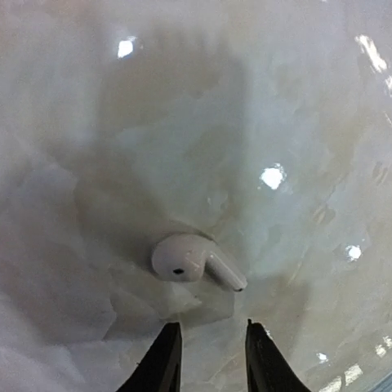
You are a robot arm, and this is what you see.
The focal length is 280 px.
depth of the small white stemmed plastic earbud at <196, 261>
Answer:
Looks like 78 mm.
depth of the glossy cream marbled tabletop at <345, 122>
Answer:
Looks like 79 mm.
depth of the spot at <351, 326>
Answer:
Looks like 125 mm.
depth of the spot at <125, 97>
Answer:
Looks like 67 mm.
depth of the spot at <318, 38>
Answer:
Looks like 67 mm.
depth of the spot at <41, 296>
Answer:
Looks like 87 mm.
